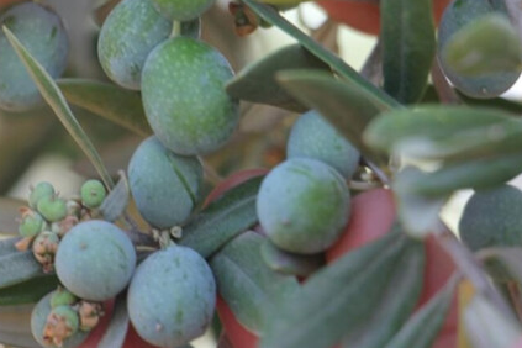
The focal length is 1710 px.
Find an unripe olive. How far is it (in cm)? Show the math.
Position in the image: (189, 96)
Edges: (173, 38), (204, 153)
Apparent size = sqrt((204 - 173)**2 + (153 - 38)**2) = 119 px
True size ~ 1.6 cm
Distance = focal length * true size / apparent size = 1710 * 1.6 / 119 = 23.0 cm
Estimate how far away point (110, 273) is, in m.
0.226
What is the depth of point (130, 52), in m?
0.241
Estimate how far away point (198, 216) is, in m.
0.241
